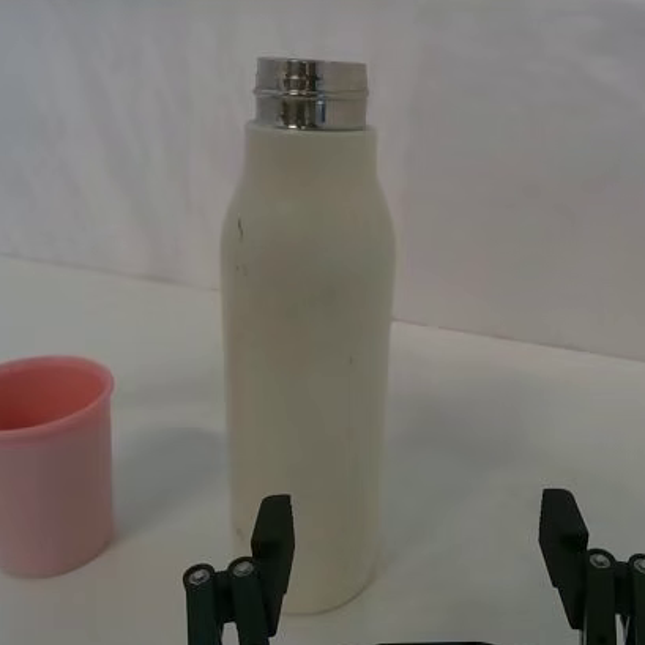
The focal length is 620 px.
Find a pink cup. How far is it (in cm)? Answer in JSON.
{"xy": [29, 461], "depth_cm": 25.0}
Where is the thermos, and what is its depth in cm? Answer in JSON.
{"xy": [309, 349], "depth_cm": 22.3}
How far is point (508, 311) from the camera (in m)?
0.54
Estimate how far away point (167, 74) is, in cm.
53.8
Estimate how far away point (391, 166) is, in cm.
52.0
